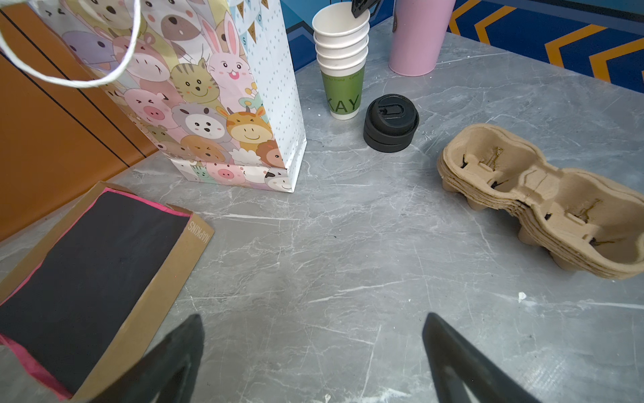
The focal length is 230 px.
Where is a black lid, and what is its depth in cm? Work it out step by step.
Position in the image: (392, 119)
Edge pixels: (387, 144), (397, 94)
Size in the image = √((397 - 387)² + (144 - 94)²) = 51 px
Actual size ≈ 8.6 cm
Distance = focal length · actual size / size in the image = 230 · 8.6 / 51 = 38.8 cm
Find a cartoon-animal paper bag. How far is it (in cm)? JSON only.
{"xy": [204, 90], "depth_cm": 24.3}
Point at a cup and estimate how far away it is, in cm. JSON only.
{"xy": [343, 79], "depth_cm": 38.7}
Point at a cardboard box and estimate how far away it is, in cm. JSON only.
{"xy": [128, 346], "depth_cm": 25.7}
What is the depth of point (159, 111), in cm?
27.9
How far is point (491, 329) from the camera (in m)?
0.253
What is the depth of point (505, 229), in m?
0.307
